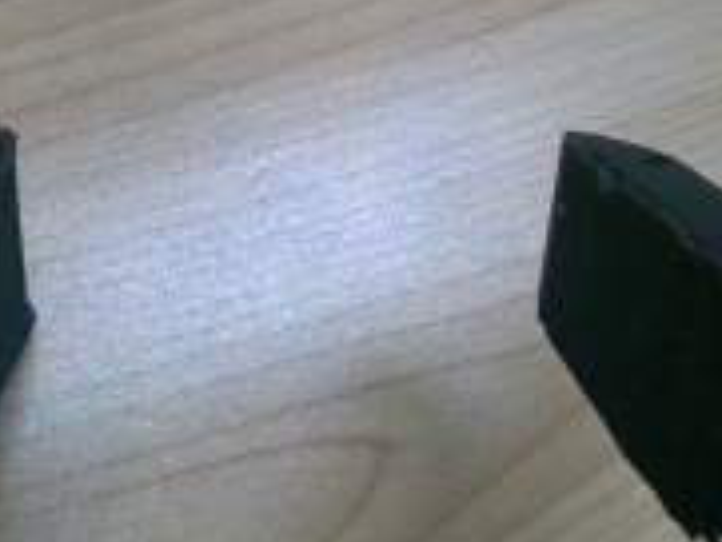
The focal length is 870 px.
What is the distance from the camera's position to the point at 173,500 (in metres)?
0.10

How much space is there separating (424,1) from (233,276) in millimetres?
64

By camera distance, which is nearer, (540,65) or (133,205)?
(133,205)

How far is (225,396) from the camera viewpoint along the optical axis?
0.11 m

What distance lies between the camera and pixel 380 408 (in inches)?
4.60

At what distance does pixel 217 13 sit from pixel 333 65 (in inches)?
0.79

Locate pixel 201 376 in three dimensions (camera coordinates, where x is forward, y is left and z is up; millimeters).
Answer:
(110, 21, -13)

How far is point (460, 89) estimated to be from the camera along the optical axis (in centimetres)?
14.4

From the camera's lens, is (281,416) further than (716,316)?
Yes

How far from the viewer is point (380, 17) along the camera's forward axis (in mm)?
144

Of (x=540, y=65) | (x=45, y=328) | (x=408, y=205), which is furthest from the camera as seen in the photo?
(x=540, y=65)

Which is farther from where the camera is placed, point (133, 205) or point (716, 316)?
point (133, 205)

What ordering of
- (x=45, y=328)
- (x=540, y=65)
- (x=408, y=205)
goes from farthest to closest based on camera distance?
(x=540, y=65) > (x=408, y=205) > (x=45, y=328)

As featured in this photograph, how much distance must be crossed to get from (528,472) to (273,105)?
63mm

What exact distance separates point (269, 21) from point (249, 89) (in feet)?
0.05

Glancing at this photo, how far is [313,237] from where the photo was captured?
0.12 m

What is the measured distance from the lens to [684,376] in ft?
0.27

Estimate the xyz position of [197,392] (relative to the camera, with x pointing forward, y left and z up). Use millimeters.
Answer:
(109, 21, -15)

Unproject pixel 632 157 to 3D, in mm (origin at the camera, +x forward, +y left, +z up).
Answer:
(96, -28, 12)

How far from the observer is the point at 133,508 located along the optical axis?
0.331ft

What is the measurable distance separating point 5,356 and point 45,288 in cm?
1.6

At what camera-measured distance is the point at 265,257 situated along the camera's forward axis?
0.392ft

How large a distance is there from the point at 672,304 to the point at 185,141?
6.9cm
